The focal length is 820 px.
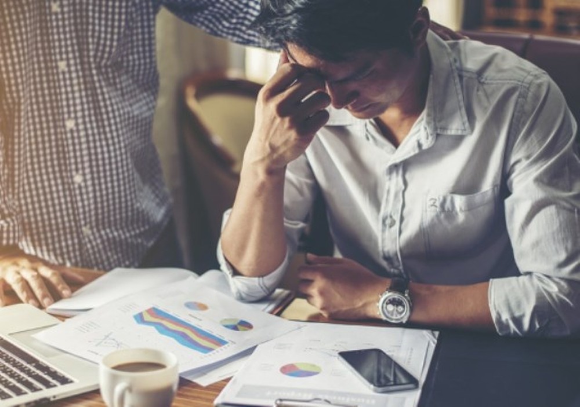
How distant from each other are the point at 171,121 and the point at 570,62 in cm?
183

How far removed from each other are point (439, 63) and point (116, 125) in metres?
0.79

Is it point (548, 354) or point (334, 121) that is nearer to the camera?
point (548, 354)

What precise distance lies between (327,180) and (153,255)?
0.63 metres

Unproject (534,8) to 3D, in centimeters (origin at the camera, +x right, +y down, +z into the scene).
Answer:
(118, -94, 394)

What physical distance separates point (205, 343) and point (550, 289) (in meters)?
0.56

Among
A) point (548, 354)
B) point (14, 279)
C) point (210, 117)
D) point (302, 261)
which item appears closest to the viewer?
point (548, 354)

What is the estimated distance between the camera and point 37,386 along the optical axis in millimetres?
1124

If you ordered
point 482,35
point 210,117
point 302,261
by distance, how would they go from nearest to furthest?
point 482,35 → point 302,261 → point 210,117

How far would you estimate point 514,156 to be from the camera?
1441 millimetres

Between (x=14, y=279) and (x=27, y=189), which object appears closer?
(x=14, y=279)

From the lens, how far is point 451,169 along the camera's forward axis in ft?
4.95

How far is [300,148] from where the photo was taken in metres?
1.45

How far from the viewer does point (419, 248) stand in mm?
1563

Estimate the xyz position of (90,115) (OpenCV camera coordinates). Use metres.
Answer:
(-0.46, -0.20, 1.89)

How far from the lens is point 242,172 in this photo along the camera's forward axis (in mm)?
1519

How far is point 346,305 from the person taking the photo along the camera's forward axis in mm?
1367

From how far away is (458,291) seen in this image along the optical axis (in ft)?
4.44

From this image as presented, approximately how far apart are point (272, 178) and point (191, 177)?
5.68ft

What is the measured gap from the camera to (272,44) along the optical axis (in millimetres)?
1792

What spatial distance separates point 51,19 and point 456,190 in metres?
0.99

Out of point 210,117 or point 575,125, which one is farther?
point 210,117

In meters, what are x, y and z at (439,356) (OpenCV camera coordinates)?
(0.22, 0.23, 1.22)
